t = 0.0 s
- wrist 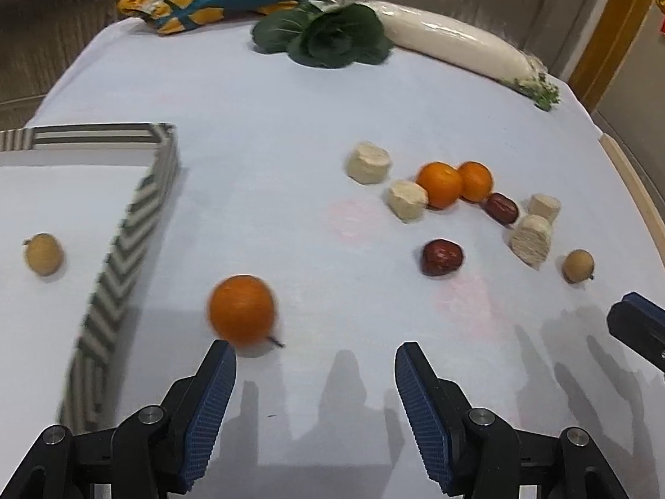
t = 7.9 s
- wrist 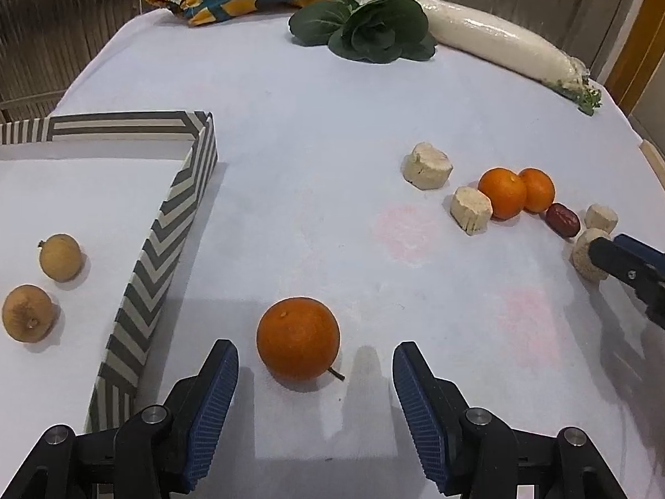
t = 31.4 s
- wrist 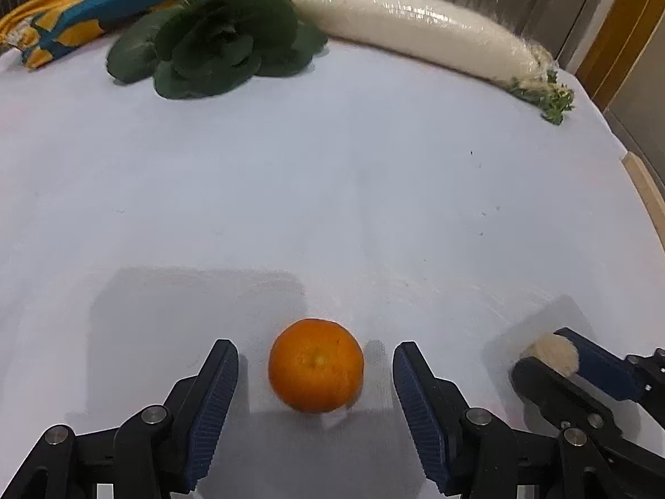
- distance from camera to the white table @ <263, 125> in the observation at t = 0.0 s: 25.9 cm
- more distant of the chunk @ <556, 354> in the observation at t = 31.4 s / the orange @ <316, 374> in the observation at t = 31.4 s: the chunk
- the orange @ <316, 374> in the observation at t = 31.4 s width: 3.2 cm
